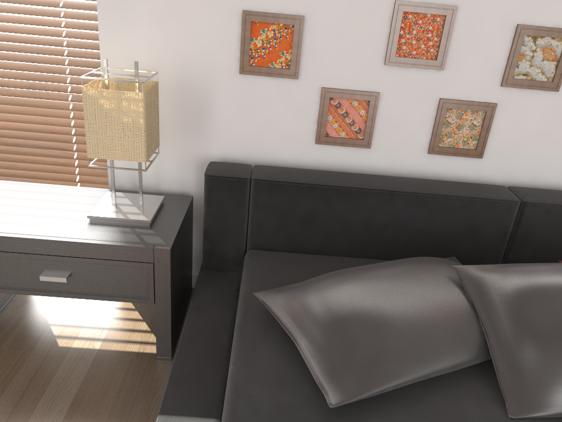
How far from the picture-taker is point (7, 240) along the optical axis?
1.42m

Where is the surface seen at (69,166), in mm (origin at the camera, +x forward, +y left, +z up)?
(2077, 903, 191)

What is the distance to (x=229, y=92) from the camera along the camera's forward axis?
168 cm

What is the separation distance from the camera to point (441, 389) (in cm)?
117

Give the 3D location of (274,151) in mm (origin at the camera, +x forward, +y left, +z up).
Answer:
(1768, 25, 216)

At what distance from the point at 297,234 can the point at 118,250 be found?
598mm

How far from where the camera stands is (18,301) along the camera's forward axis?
5.96ft

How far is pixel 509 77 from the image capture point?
164 cm

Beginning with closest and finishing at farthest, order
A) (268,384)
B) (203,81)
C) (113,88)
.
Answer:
(268,384) < (113,88) < (203,81)

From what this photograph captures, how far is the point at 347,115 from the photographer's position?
1.71 meters

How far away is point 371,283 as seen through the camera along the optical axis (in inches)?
50.7

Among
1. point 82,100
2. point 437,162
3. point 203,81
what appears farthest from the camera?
point 82,100

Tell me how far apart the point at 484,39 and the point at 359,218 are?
2.35ft

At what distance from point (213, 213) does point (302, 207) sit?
0.99 feet

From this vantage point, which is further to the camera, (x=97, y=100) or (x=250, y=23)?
(x=250, y=23)

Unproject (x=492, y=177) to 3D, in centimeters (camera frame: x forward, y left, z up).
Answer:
(181, -78, 13)

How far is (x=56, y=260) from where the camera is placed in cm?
146

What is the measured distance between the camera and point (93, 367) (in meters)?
1.55

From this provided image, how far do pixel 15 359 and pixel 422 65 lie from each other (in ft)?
5.37

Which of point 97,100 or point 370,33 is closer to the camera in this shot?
point 97,100

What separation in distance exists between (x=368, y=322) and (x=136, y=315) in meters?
0.98

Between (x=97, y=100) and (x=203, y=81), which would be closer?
(x=97, y=100)

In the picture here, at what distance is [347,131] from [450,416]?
99 centimetres
